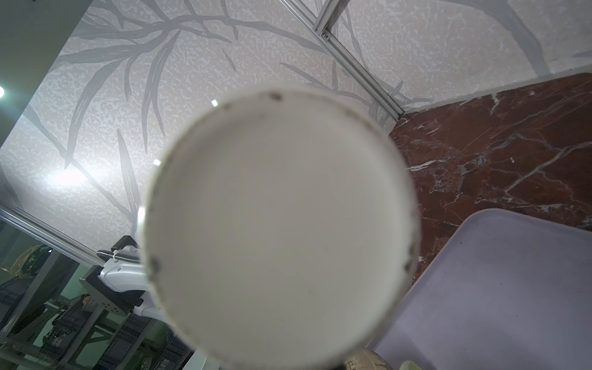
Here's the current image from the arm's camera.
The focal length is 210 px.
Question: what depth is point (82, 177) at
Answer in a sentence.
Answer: That's 66.6 cm.

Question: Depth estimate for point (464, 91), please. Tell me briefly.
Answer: 52.9 cm, roughly.

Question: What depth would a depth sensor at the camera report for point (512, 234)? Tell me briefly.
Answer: 27.2 cm.

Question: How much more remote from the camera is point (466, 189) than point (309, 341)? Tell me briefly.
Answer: Around 29.6 cm deeper.

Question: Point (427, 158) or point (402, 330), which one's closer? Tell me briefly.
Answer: Point (402, 330), it seems.

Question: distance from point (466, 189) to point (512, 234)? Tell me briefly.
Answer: 10.8 cm

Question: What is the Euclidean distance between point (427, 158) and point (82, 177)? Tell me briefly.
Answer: Around 100.3 cm, point to point.

